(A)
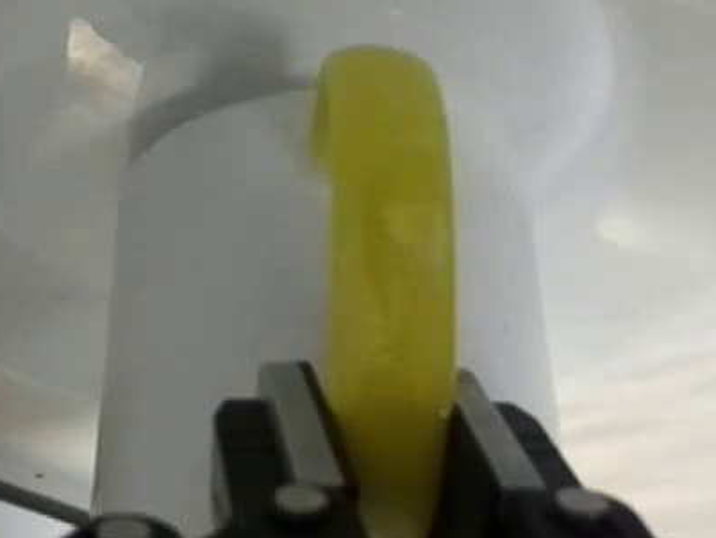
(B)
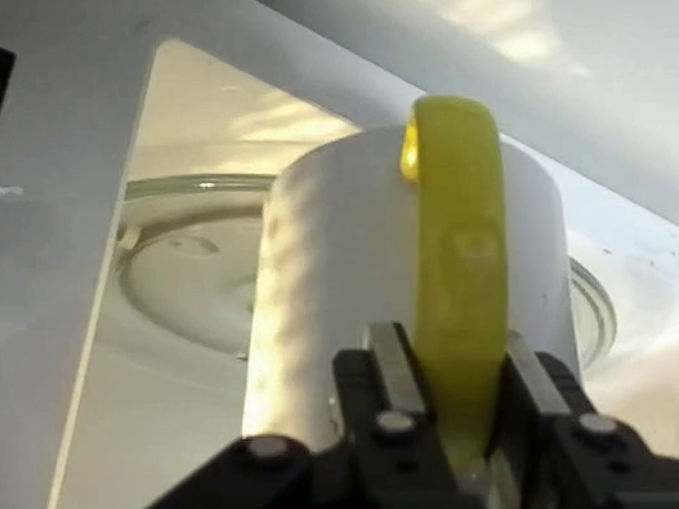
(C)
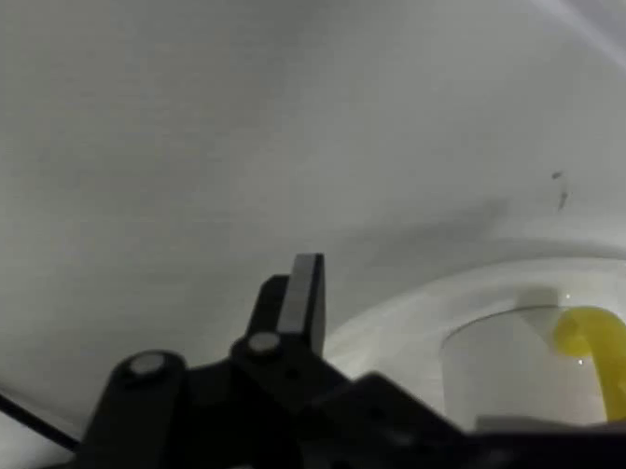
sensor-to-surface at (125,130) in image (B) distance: 23.2cm
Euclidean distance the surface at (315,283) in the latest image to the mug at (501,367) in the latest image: 12.0cm
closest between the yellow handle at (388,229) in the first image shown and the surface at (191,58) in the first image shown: the yellow handle at (388,229) in the first image shown
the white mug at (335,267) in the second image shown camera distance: 18.4cm
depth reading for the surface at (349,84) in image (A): 17.7cm
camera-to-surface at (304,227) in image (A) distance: 18.5cm
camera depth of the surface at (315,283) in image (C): 14.5cm
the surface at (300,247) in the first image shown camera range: 18.3cm
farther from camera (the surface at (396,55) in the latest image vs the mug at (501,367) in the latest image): the mug at (501,367) in the latest image
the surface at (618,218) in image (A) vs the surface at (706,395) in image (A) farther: the surface at (706,395) in image (A)
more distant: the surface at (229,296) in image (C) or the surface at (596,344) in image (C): the surface at (229,296) in image (C)
